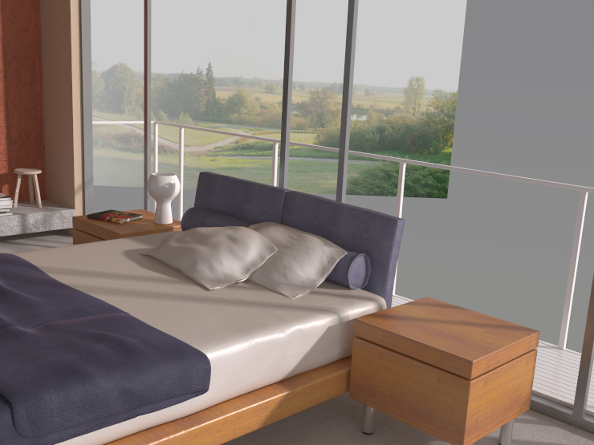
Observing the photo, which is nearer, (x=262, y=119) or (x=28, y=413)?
(x=28, y=413)

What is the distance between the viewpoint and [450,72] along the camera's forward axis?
23662 millimetres

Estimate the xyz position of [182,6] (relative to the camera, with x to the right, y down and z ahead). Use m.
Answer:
(-3.56, -6.76, 22.59)

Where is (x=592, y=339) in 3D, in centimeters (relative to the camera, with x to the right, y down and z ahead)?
(142, 56, 336)

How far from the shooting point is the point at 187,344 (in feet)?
9.25

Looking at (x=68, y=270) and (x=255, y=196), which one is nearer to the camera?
(x=68, y=270)

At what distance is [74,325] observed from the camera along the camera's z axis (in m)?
2.89

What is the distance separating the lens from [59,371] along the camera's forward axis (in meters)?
2.44

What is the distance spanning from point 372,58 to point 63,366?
21957mm

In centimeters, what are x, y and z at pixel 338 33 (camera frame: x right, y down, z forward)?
(134, -611, 2312)

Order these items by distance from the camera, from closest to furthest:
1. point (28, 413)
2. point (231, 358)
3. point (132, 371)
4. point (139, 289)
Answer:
point (28, 413), point (132, 371), point (231, 358), point (139, 289)

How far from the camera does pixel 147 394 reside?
100.0 inches

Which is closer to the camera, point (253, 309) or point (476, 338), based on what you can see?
point (476, 338)

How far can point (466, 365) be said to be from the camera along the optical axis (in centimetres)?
280

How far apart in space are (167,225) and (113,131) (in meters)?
19.2

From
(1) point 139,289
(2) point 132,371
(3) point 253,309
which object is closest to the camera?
(2) point 132,371

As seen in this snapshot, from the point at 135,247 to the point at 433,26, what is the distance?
68.4 ft

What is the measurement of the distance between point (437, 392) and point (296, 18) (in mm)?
21273

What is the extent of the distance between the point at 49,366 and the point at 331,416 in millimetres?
1505

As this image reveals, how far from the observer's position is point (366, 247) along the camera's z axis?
3.74 meters

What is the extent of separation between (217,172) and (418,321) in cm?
2089

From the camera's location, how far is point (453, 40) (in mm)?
23448

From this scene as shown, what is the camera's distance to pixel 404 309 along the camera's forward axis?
3.37 m
